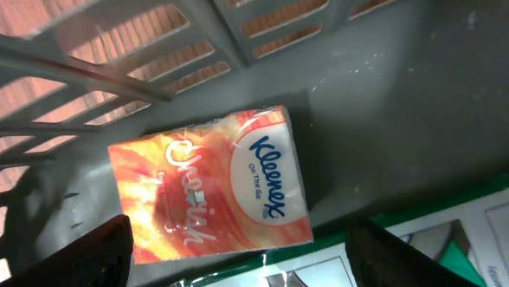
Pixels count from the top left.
Please tell me how far I should go up or down in the end effector's frame to center on the packet. Round it. Up by 1 cm
The packet, relative to the gripper: left side or right side? Left
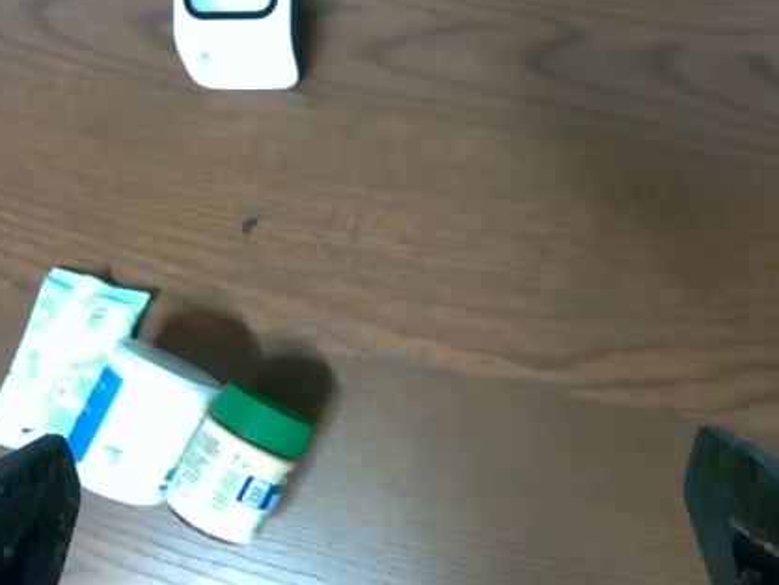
The green lid, relative to the gripper: left side or right side? Left
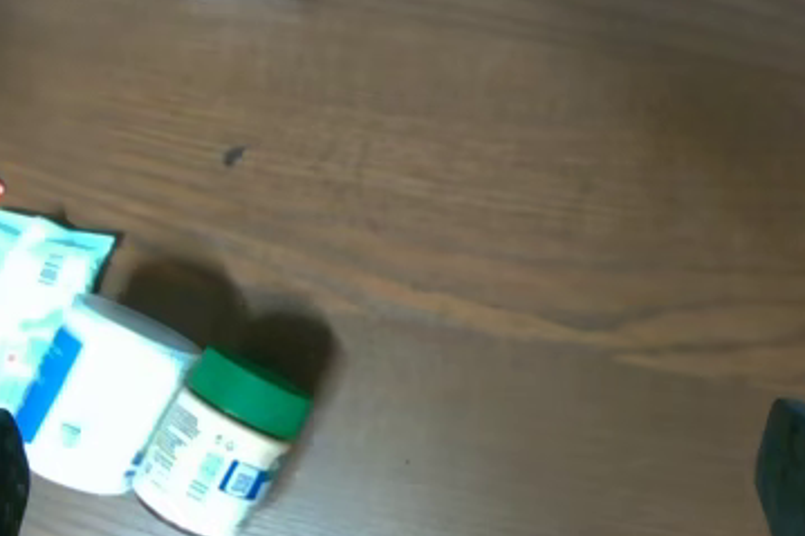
The green lid, relative to the gripper: left side or right side? Left
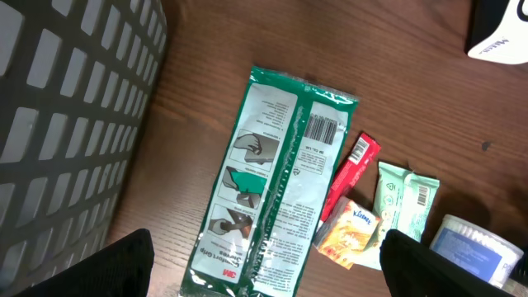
The green packet at [292, 124], relative to the gripper: left side or right side? Right
